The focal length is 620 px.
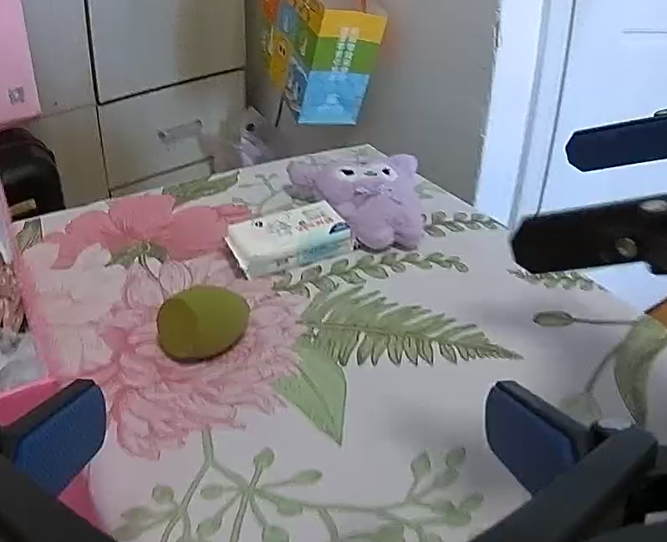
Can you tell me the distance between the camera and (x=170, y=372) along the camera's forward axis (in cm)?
33.5

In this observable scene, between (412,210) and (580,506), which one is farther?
(412,210)

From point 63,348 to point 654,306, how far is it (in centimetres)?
151.4

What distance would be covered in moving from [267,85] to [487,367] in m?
1.021

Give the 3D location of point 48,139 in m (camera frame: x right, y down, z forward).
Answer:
(-0.530, -0.245, 1.064)

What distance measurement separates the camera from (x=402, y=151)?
981 mm

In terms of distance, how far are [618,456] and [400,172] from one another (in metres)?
0.415

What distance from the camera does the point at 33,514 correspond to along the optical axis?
0.230 feet

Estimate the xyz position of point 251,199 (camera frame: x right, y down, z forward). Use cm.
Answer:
(-6.7, -5.8, 50.2)

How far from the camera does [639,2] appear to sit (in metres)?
0.863

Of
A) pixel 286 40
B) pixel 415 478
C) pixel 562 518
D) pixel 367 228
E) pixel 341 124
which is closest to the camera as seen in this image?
pixel 562 518

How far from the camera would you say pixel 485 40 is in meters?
0.772

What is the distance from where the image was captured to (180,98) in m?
1.226

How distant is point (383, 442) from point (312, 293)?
128 mm

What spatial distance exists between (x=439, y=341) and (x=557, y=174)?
0.690 metres

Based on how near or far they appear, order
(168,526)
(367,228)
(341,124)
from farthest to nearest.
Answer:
(341,124) → (367,228) → (168,526)

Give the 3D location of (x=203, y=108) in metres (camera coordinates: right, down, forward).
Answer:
(-0.275, -0.345, 1.279)

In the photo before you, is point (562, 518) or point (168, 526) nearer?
point (562, 518)

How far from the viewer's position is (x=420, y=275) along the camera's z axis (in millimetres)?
426

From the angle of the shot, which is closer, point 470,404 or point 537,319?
point 470,404

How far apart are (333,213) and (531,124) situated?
545 mm

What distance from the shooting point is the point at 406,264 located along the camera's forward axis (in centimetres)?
43.6

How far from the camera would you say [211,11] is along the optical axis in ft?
3.849
